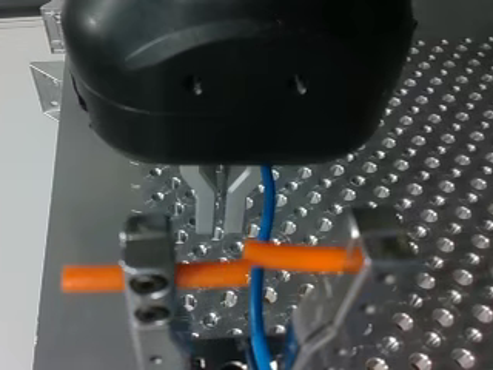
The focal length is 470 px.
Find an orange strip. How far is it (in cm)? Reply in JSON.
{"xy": [330, 259], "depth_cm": 5.5}
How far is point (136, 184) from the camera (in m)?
0.281
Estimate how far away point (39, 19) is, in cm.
49.0
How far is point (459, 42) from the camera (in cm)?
37.8
